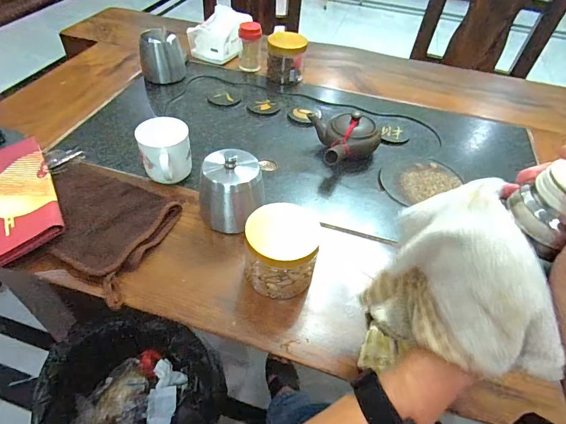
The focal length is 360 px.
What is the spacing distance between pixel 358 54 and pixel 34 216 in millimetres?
787

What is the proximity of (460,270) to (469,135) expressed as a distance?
1.649 feet

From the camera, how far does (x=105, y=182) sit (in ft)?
1.70

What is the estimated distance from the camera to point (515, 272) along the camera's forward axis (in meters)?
0.24

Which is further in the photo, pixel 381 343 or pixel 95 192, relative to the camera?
pixel 95 192

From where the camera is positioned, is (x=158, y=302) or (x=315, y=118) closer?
(x=158, y=302)

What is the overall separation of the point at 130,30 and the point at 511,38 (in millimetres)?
1216

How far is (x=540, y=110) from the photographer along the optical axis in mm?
777

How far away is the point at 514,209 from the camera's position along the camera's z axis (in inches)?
10.37

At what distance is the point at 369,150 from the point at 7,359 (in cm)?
114.3

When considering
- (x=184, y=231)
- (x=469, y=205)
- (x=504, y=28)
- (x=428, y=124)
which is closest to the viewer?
(x=469, y=205)

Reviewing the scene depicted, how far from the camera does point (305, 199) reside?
552 millimetres

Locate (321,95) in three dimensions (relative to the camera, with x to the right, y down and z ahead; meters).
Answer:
(0.083, -0.252, 0.786)

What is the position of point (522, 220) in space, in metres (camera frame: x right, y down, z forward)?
(0.169, 0.007, 0.257)

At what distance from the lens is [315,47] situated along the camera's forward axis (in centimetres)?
92.1

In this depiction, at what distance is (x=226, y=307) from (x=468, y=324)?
0.26m

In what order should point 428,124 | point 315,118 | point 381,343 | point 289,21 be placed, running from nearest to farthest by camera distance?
point 381,343
point 315,118
point 428,124
point 289,21

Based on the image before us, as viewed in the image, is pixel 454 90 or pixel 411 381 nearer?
pixel 411 381

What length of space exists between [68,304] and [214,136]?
1.552 ft

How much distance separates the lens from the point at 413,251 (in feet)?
0.97

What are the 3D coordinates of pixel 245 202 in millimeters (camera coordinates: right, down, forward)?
(-50, -12, 476)

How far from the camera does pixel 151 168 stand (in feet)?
1.69

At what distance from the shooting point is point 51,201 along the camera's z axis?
454 millimetres
